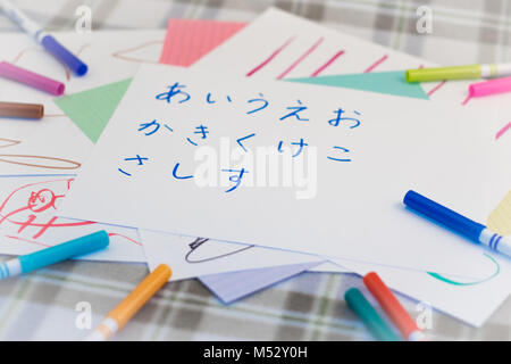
Query: which is deeper the red marker located at <393, 307> or the green paper triangle located at <371, 83>
[A] the red marker [B] the green paper triangle
Result: [B]
Query: Ignore everything else; how wide is the red marker located at <393, 307>?
Result: 0.9 cm
Query: Estimate the blue marker cap located at <64, 251>'s real width, not how big it looks in the image.
[A] 2.0 cm [B] 0.9 cm
Result: [B]
